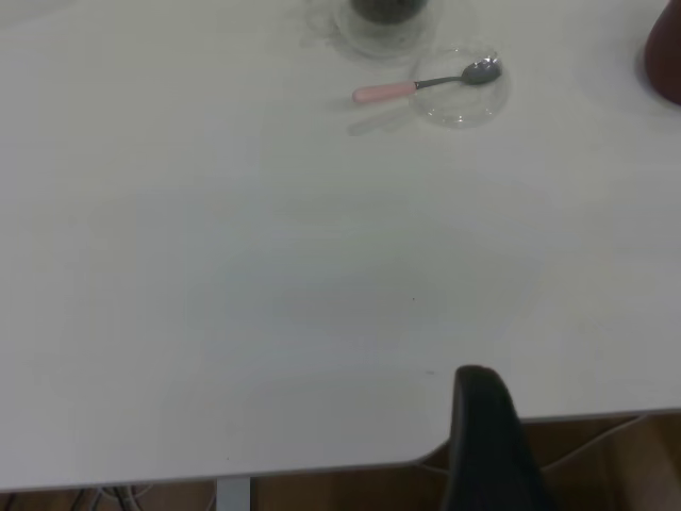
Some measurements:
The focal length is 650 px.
Pick the farther one: the point at (11, 141) or the point at (549, 356).
Answer: the point at (11, 141)
Now find how far the point at (415, 316) is from the point at (325, 116). (in m)
Answer: about 0.202 m
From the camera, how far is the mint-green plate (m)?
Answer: not in this picture
Can you see the spoon? Write 1 for yes and 0 for no.
Answer: 1
